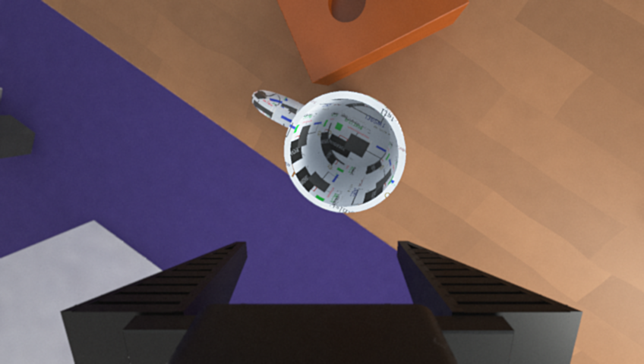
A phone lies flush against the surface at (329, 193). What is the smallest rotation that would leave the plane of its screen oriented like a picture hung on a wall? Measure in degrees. 1
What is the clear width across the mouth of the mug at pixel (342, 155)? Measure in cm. 6
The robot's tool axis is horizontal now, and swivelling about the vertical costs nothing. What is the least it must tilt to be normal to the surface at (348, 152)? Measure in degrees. 90
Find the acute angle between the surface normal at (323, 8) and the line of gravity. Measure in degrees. 1
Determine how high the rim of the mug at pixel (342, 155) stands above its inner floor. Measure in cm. 8
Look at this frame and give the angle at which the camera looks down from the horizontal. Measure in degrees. 69
